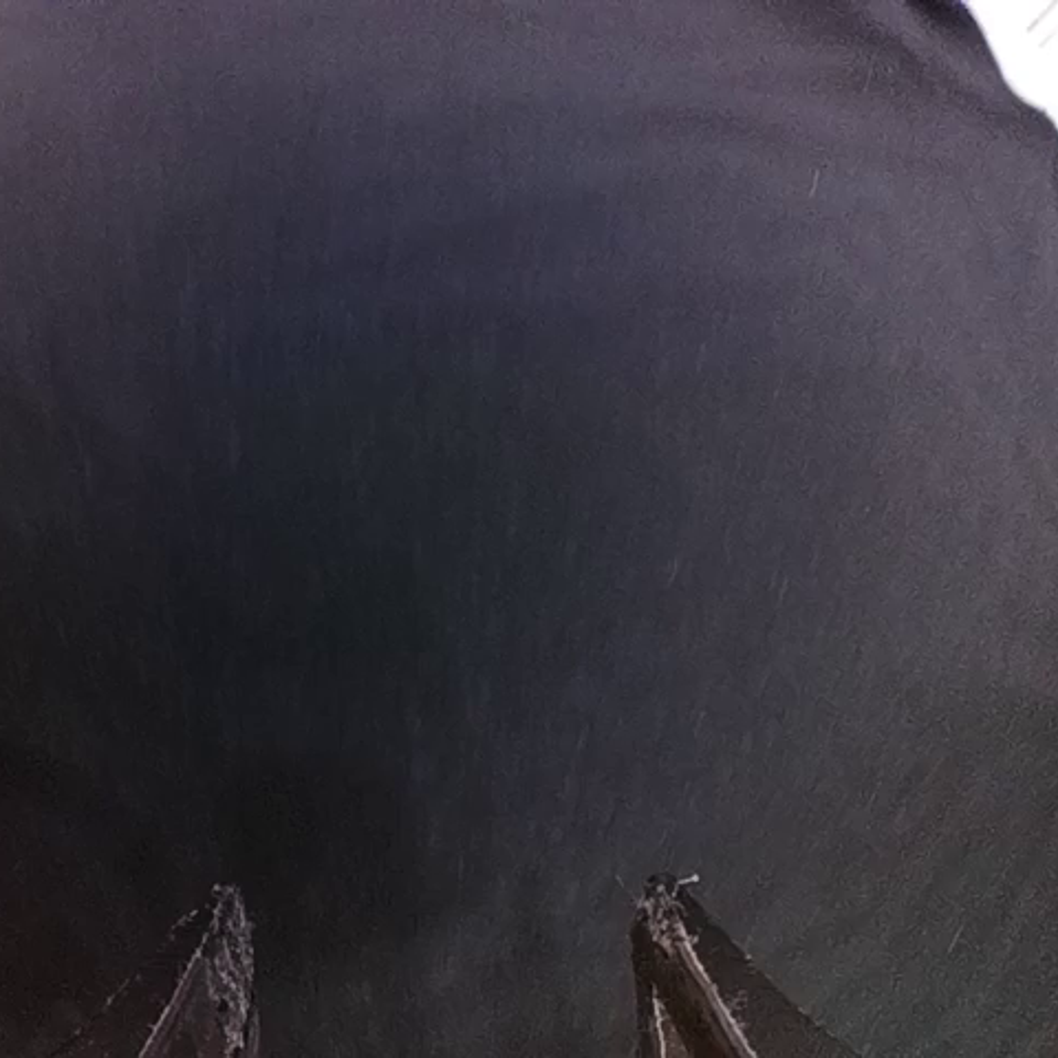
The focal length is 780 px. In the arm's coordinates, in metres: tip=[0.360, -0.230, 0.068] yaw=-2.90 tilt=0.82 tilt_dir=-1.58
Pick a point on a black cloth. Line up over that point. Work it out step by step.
Black cloth: pixel (433, 472)
Going straight down, the gripper lands at: (371, 875)
Error right in the picture: about 0.014 m
Error up in the picture: about 0.086 m
Picture right, in the arm's axes = (cos(yaw), sin(yaw)) = (cos(-2.90), sin(-2.90)) = (-0.971, -0.239)
Picture up, in the arm's axes = (-sin(yaw), cos(yaw)) = (0.239, -0.971)
Move = error right * picture right + error up * picture up = 0.014 * (-0.971, -0.239) + 0.086 * (0.239, -0.971) = (0.007, -0.087) m
New position = tip + move = (0.360, -0.230) + (0.007, -0.087) = (0.367, -0.317) m
Distance to move = sqrt(0.007^2 + (-0.087)^2) = 0.087 m
Lined up already (within 0.02 m)? 0.087 >= 0.02, so no
